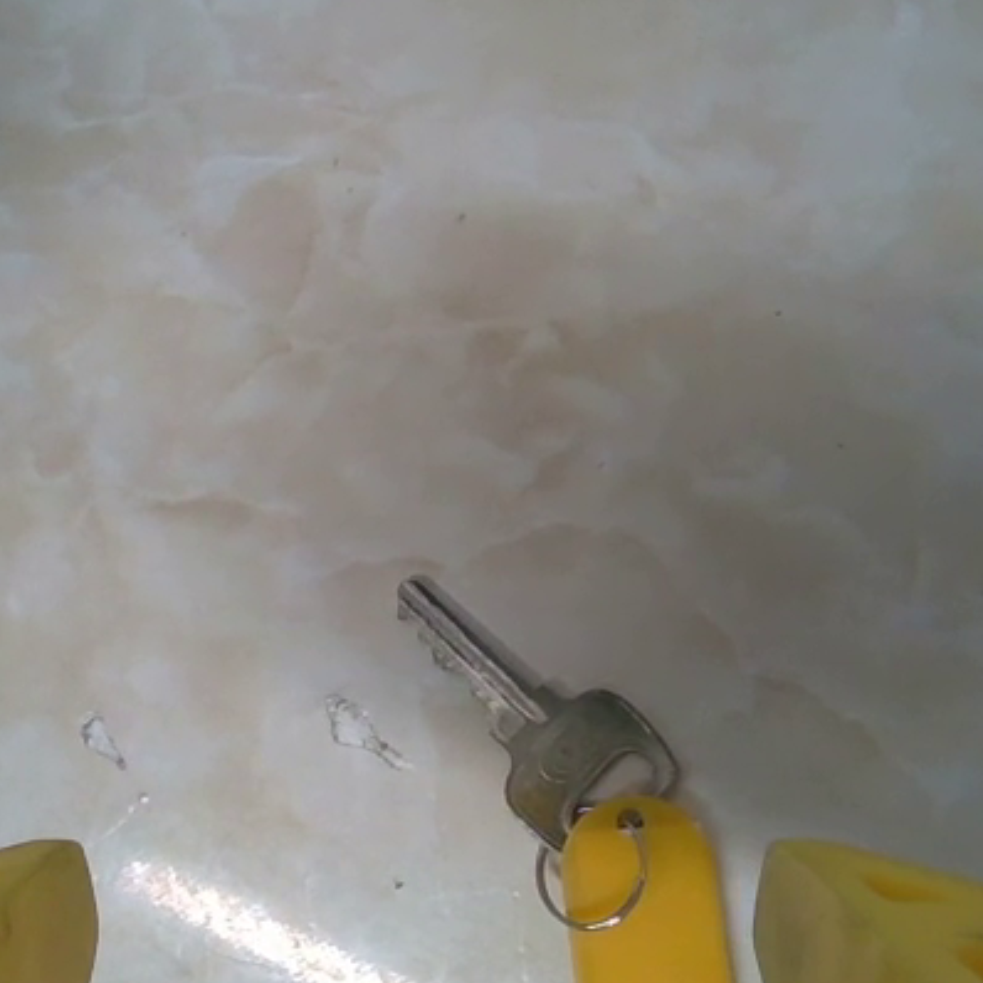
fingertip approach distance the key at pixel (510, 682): 6 centimeters.
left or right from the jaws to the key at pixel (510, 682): Right.
